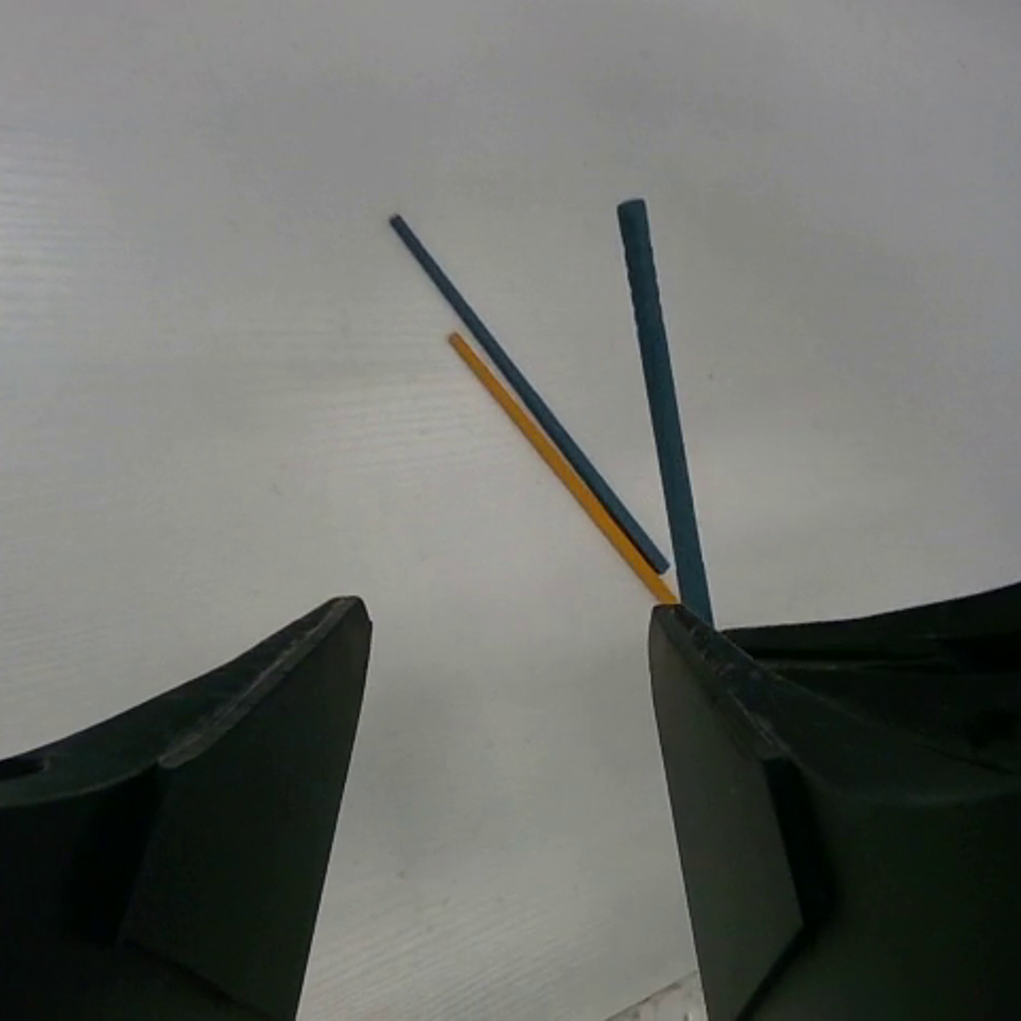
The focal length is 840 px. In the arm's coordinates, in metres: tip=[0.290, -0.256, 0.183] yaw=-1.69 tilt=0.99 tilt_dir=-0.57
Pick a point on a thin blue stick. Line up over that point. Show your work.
Thin blue stick: pixel (424, 256)
Where the gripper would land: (264, 561)
Gap right in the image ≈ 0.055 m
Gap up in the image ≈ 0.110 m
Image right, in the arm's axes = (cos(yaw), sin(yaw)) = (cos(-1.69), sin(-1.69)) = (-0.119, -0.993)
Image up, in the arm's axes = (-sin(yaw), cos(yaw)) = (0.993, -0.119)
Move = gap right * image right + gap up * image up = 0.055 * (-0.119, -0.993) + 0.110 * (0.993, -0.119) = (0.103, -0.068) m
New position = tip + move = (0.290, -0.256) + (0.103, -0.068) = (0.393, -0.324) m
Length of the move = sqrt(0.103^2 + (-0.068)^2) = 0.123 m
Lined up to begin with (within 0.02 m)? 0.123 >= 0.02, so no
